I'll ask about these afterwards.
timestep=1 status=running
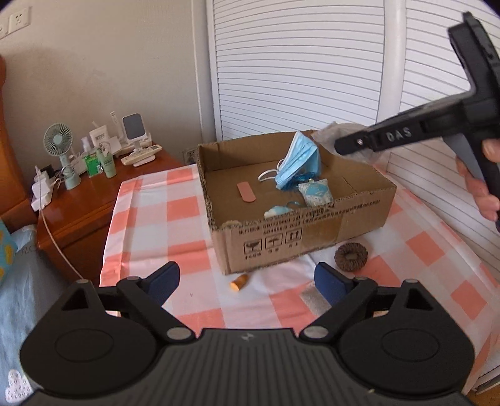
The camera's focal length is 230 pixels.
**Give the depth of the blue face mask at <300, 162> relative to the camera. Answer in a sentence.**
The blue face mask at <300, 162> lies at roughly 36 cm from the camera.

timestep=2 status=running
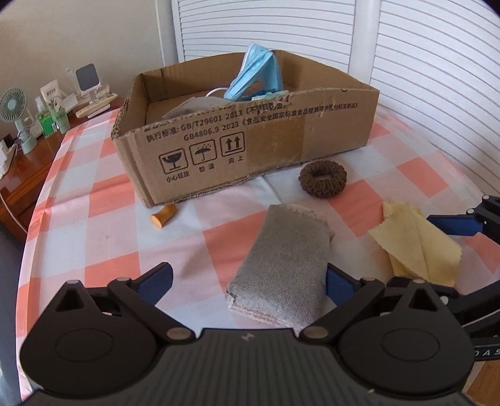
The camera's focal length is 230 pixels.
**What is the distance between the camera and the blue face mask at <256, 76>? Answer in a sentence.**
The blue face mask at <256, 76> appears at a camera distance of 26 cm.

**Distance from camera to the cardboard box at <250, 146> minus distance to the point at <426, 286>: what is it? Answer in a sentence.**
How much farther the cardboard box at <250, 146> is than the point at <426, 286> from the camera: 12 cm.

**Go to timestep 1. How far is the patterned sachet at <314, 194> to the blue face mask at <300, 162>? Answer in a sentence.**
From the patterned sachet at <314, 194> to the blue face mask at <300, 162> it is 6 cm.

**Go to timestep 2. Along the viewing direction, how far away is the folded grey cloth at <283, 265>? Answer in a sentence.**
Along the camera's viewing axis, the folded grey cloth at <283, 265> is 14 cm out.

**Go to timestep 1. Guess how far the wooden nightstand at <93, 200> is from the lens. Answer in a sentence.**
The wooden nightstand at <93, 200> has a depth from the camera of 52 cm.

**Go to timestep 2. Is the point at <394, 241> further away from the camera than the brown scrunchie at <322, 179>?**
no

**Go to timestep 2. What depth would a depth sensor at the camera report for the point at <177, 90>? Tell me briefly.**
The point at <177, 90> is at a depth of 35 cm.

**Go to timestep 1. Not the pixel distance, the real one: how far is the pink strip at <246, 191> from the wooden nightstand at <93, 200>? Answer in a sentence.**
distance from the pink strip at <246, 191> to the wooden nightstand at <93, 200> is roughly 43 cm

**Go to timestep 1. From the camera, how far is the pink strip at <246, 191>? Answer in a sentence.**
The distance between the lens and the pink strip at <246, 191> is 38 cm.

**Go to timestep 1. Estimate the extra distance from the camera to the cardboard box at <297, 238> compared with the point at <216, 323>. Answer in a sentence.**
The cardboard box at <297, 238> is more remote from the camera than the point at <216, 323> by 4 cm.

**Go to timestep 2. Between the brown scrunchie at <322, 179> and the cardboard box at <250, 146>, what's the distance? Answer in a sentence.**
From the brown scrunchie at <322, 179> to the cardboard box at <250, 146> it is 7 cm.

